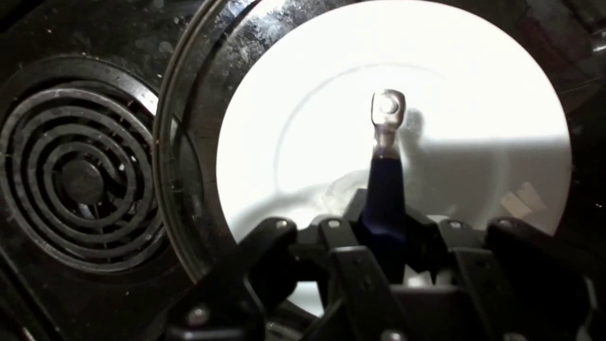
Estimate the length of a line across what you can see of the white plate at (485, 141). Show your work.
Actual size ≈ 20.9 cm
Opposite edges: (223, 121), (563, 114)
Size in pixels = √((563 − 223)² + (121 − 114)²) = 340 px
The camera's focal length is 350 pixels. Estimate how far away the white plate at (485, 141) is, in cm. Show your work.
Distance = focal length × actual size ÷ size in pixels = 350 × 20.9 ÷ 340 = 21.5 cm
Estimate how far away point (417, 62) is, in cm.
21.2
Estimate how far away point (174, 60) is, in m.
0.236
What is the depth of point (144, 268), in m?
0.293
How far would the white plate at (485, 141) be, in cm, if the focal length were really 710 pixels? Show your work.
Distance = focal length × actual size ÷ size in pixels = 710 × 20.9 ÷ 340 = 43.6 cm
